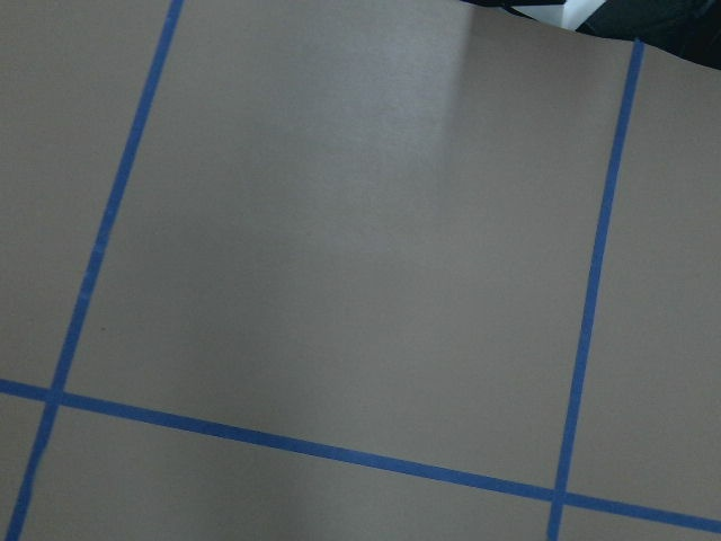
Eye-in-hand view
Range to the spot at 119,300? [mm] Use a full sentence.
In this image, the depth of the spot at 119,300 is roughly 405mm.
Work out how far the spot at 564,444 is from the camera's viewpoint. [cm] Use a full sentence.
From the lens, the spot at 564,444 is about 42.3cm away.
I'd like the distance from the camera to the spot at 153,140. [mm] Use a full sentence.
The spot at 153,140 appears at a camera distance of 422mm.
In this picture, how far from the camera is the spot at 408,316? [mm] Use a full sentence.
The range from the camera to the spot at 408,316 is 424mm.
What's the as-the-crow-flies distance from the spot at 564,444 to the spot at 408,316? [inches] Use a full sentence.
Measured point to point, the spot at 564,444 and the spot at 408,316 are 6.5in apart.
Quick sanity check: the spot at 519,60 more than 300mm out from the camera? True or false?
true
